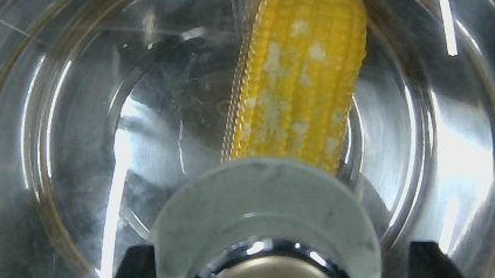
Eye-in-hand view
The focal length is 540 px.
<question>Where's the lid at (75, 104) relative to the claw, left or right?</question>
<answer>Left.</answer>
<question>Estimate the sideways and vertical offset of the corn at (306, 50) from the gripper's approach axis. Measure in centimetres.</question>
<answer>Right 1.5 cm and up 5.8 cm.</answer>
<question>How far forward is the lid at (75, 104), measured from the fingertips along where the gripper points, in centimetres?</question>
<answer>Approximately 9.9 cm.</answer>
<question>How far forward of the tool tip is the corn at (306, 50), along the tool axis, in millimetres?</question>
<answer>Approximately 69 mm.</answer>
